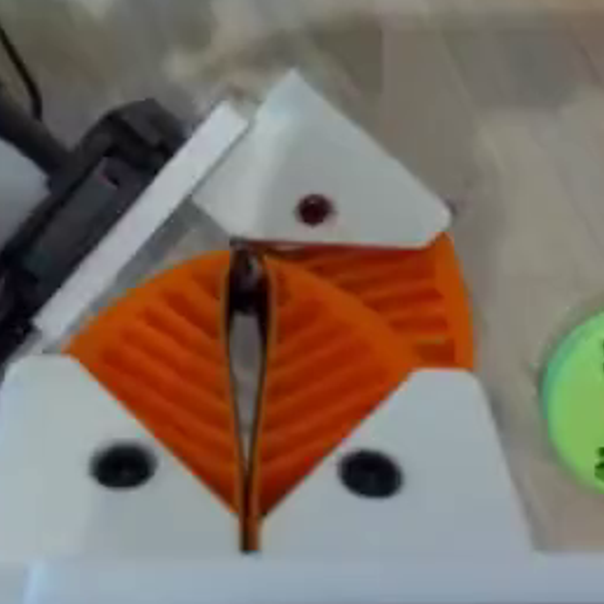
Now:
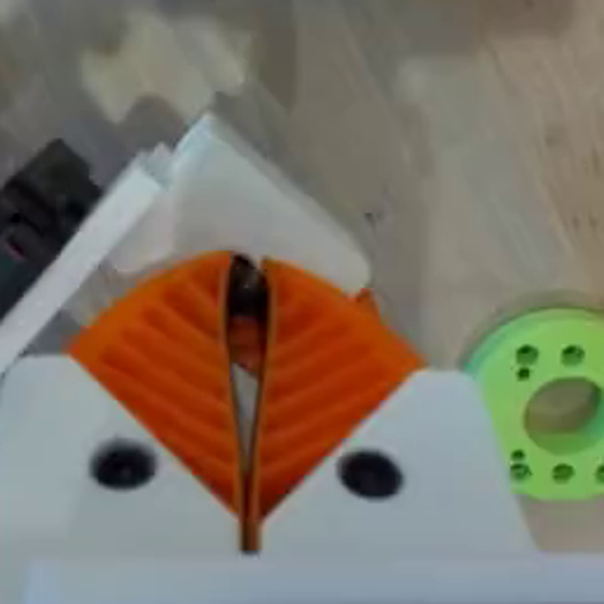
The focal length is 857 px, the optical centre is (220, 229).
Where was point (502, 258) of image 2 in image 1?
[588, 250]
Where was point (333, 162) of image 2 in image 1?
[416, 152]
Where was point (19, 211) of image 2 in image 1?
[115, 144]
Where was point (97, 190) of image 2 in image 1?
[187, 143]
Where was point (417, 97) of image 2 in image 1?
[501, 86]
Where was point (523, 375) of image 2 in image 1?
out of view
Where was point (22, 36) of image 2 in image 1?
[118, 31]
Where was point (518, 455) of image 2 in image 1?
out of view
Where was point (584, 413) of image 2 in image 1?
out of view
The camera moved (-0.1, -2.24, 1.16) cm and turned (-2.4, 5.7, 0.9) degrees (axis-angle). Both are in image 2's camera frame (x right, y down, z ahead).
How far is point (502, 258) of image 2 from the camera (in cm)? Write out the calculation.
Match in image 1: (588, 250)
Lens distortion: small
Without the rotation = (588, 250) rotated by (2.4, -5.7, -0.9) degrees = (491, 209)
Shift in y = 209 - 258 = -49 px
Pixels from centre = 209 - 229 = -20 px
Depth = (focal length * move down - pixels from centre * move ahead) / shift = (857 * (-2.24) - (-20) * 1.16) / (-49) = (-1919.68 - (-23.2)) / (-49) = -1896.48 / (-49) = 38.7 cm
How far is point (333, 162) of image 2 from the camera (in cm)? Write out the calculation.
Match in image 1: (416, 152)
Lens distortion: small
Without the rotation = (416, 152) rotated by (2.4, -5.7, -0.9) degrees = (327, 115)
Shift in y = 115 - 162 = -47 px
Pixels from centre = 115 - 229 = -114 px
Depth = (focal length * move down - pixels from centre * move ahead) / shift = (857 * (-2.24) - (-114) * 1.16) / (-47) = (-1919.68 - (-132.24)) / (-47) = -1787.44 / (-47) = 38.0 cm
